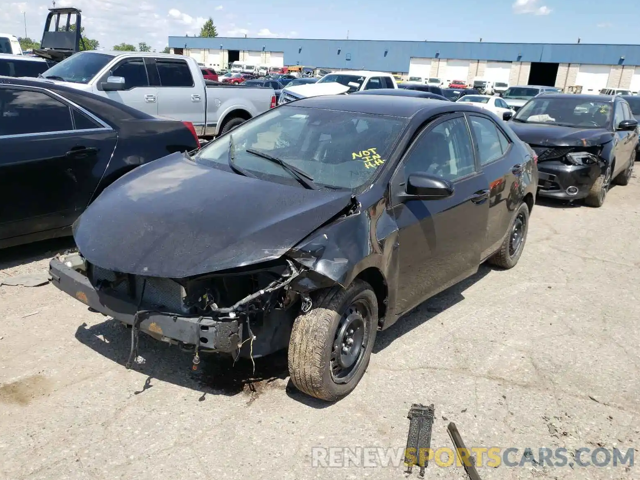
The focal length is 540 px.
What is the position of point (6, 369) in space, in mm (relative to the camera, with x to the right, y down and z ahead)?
(-1976, 816, 3435)

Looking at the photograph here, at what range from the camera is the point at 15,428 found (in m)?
2.91

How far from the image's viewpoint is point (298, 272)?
9.44 feet

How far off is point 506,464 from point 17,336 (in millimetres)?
3306

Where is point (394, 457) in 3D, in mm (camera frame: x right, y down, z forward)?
(397, 1160, 2905)

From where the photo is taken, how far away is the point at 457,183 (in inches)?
165

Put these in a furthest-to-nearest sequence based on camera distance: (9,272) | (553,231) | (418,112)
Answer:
(553,231) → (9,272) → (418,112)

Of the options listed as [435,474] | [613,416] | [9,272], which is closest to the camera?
[435,474]

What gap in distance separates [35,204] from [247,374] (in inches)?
106

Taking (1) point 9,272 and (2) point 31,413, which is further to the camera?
(1) point 9,272

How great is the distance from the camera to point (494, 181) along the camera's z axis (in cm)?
469

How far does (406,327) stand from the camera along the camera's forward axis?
4.38m

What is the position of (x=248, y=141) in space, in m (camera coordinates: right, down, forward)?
(-0.56, -0.77, 4.24)

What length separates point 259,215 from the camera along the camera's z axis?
10.2 feet

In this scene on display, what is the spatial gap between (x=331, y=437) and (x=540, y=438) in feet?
4.02

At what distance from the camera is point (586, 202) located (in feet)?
29.6

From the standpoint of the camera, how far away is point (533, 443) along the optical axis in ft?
10.2

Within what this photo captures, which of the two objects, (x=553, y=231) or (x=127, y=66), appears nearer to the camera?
(x=553, y=231)

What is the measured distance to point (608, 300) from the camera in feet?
17.0

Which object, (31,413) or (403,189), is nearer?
(31,413)

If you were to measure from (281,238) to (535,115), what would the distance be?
820 centimetres

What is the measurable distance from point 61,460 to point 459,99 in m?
22.5

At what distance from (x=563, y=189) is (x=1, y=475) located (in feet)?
27.0
